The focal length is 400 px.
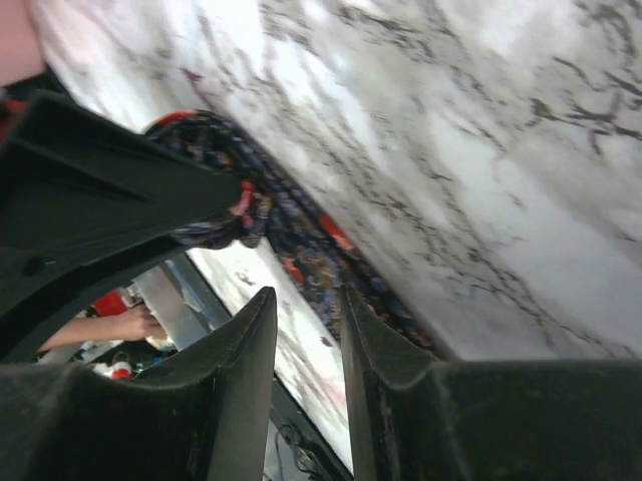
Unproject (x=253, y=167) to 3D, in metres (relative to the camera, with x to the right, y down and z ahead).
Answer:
(-0.030, -0.032, 0.170)

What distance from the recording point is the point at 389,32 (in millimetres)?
94

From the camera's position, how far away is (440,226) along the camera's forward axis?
11.4cm

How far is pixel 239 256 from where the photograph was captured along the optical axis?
10.21 inches

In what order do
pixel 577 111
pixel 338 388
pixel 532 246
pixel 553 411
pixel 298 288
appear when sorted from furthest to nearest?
pixel 338 388
pixel 298 288
pixel 532 246
pixel 577 111
pixel 553 411

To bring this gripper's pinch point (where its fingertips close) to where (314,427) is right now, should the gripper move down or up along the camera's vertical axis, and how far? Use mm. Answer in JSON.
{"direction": "down", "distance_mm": 143}

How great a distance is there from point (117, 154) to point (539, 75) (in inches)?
5.85

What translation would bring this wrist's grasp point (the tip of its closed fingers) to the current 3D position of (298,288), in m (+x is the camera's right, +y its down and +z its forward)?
(-0.006, 0.002, 0.038)

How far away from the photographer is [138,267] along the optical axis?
163 millimetres

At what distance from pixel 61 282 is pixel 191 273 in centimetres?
24.8

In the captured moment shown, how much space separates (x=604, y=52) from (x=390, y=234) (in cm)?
7.7

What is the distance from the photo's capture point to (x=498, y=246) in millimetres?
102

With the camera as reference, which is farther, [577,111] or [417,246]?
[417,246]

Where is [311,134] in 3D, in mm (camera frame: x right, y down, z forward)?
(-4, -38, 137)

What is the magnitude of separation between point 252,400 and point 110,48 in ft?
0.809

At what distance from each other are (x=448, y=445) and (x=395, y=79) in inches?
3.57

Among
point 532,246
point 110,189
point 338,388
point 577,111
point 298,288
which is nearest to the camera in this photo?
point 577,111

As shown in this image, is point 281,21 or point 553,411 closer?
point 553,411

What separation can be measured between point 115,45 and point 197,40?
10.6 cm

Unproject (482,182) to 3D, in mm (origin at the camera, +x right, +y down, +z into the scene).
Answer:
(39, -15, 97)

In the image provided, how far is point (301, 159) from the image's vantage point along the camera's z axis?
0.150 m

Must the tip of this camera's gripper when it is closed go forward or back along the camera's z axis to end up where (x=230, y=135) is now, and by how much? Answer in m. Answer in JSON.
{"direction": "forward", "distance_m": 0.022}

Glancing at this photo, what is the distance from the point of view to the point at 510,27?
7.5 cm

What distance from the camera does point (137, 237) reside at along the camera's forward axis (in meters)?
0.145

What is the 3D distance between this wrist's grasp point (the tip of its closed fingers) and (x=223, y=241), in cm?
5.8

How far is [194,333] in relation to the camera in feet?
1.835

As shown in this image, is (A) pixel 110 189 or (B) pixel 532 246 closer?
(B) pixel 532 246
